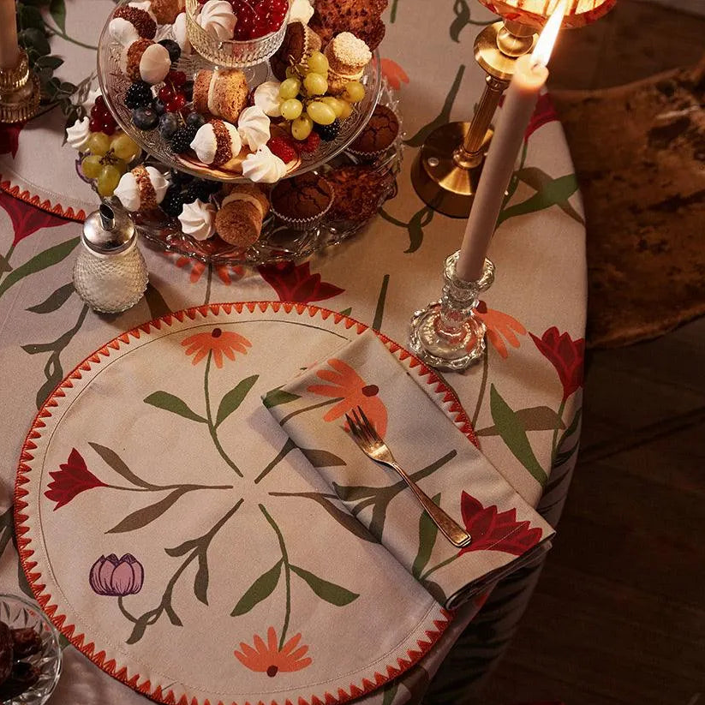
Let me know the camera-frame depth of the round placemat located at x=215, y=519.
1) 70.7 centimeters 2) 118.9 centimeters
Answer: 2
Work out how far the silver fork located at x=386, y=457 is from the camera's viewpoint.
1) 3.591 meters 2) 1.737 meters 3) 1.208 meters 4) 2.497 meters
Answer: 3
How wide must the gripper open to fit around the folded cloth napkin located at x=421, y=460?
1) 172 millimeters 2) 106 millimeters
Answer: 2
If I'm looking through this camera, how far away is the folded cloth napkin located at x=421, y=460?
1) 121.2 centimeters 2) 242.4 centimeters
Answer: 1
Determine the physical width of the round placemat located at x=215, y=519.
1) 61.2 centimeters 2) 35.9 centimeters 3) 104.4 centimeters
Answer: 2
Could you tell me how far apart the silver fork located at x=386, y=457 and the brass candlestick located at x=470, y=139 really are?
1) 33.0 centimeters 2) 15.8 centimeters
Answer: 1
